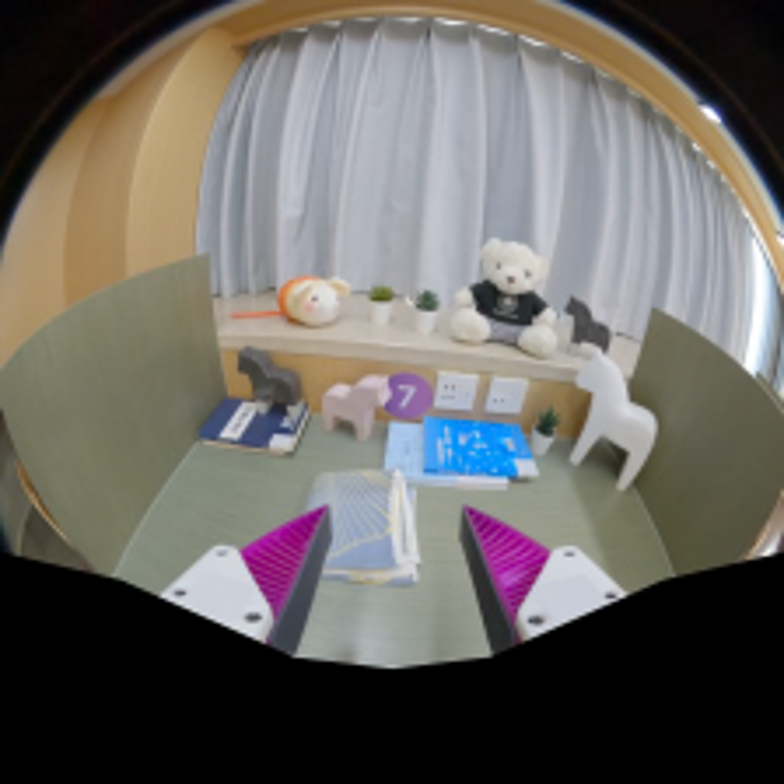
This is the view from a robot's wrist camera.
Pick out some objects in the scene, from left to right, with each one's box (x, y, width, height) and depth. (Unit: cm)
- blue book: [200, 399, 108, 56], 62.9 cm
- orange and white plush toy: [231, 276, 119, 50], 64.1 cm
- dark grey horse figurine: [238, 346, 63, 60], 61.0 cm
- grey patterned book: [308, 469, 112, 115], 43.5 cm
- pink horse figurine: [322, 374, 70, 67], 61.6 cm
- small potted plant: [368, 284, 28, 42], 72.9 cm
- purple round number sign: [385, 374, 49, 46], 68.2 cm
- small potted plant: [416, 290, 25, 46], 67.5 cm
- blue book: [424, 416, 115, 64], 62.2 cm
- white wall socket: [434, 371, 46, 39], 66.2 cm
- white teddy bear: [452, 238, 104, 119], 63.5 cm
- white wall socket: [486, 378, 42, 35], 65.5 cm
- small potted plant: [532, 406, 28, 49], 64.5 cm
- dark grey horse figurine: [564, 298, 48, 52], 63.2 cm
- white horse figurine: [570, 350, 88, 140], 51.4 cm

